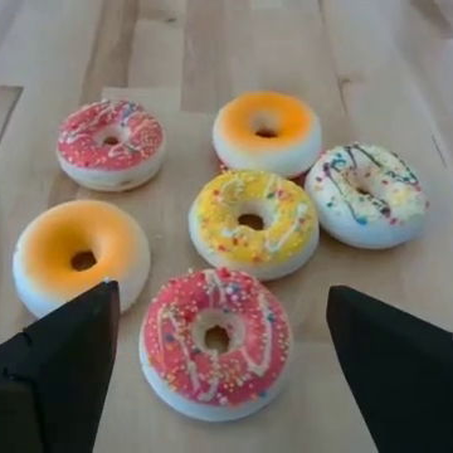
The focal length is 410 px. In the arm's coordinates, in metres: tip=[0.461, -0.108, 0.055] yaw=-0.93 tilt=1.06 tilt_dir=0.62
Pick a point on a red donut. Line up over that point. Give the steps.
Red donut: at (215, 385)
Spot straight below the gripper: (221, 343)
Error right in the picture ≈ -0.002 m
Error up in the picture ≈ -0.015 m
Picture right, in the arm's axes = (cos(yaw), sin(yaw)) = (cos(-0.93), sin(-0.93)) = (0.598, -0.802)
Picture up, in the arm's axes = (-sin(yaw), cos(yaw)) = (0.802, 0.598)
Move = error right * picture right + error up * picture up = -0.002 * (0.598, -0.802) + (-0.015) * (0.802, 0.598) = (-0.013, -0.007) m
Target = tip + move = (0.461, -0.108) + (-0.013, -0.007) = (0.448, -0.115) m
Distance to move = sqrt((-0.013)^2 + (-0.007)^2) = 0.015 m
Lined up already (within 0.02 m)? 0.015 < 0.02, so yes
